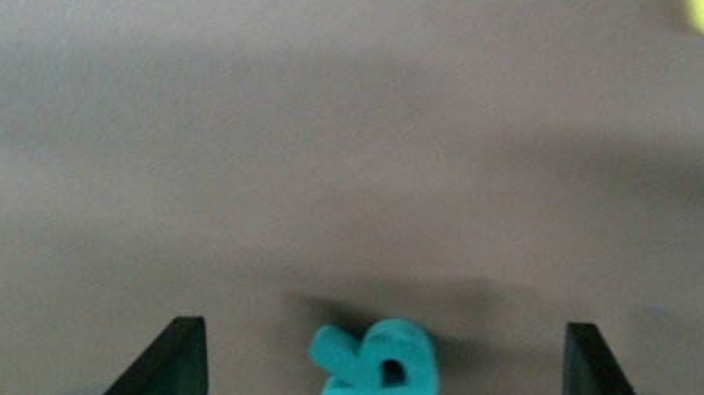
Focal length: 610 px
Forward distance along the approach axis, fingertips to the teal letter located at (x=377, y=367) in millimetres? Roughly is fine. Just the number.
7
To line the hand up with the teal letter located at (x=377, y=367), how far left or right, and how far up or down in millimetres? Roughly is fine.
3 left, 8 down
